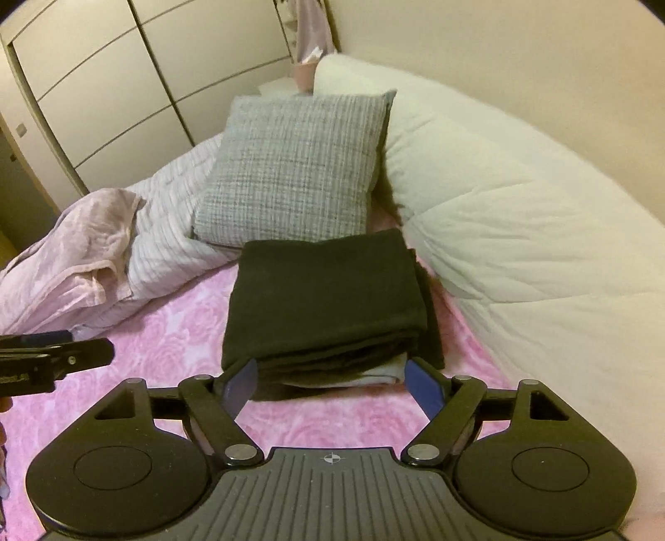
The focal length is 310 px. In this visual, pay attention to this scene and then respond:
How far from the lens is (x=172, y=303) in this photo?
0.695 metres

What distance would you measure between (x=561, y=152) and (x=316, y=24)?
124.2 cm

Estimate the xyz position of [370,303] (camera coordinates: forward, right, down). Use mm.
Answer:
(405, 49, 19)

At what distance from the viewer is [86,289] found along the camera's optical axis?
1.810ft

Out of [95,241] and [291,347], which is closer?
[291,347]

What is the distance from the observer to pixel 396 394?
43.8 centimetres

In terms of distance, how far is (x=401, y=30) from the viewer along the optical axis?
55.7 centimetres

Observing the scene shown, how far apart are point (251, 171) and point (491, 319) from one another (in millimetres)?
521

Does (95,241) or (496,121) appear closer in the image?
(496,121)

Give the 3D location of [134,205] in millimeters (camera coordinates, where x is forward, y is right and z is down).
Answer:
(865, -684, -286)

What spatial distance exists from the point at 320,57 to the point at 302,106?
799 mm

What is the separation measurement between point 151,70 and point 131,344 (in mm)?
1763

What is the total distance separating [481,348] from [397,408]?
0.162 m

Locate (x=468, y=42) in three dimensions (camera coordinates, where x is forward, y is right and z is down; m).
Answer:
(0.388, 0.247, -0.453)

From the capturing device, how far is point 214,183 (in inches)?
24.64

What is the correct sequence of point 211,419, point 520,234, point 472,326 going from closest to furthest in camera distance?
point 211,419 < point 520,234 < point 472,326

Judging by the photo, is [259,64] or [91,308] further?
[259,64]

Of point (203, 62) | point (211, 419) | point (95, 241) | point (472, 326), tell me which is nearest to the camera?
point (211, 419)

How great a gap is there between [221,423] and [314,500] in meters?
0.033

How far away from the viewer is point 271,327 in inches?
16.43

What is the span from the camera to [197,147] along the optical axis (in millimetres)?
1033

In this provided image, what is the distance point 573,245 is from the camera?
270 mm

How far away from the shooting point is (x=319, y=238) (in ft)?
1.876
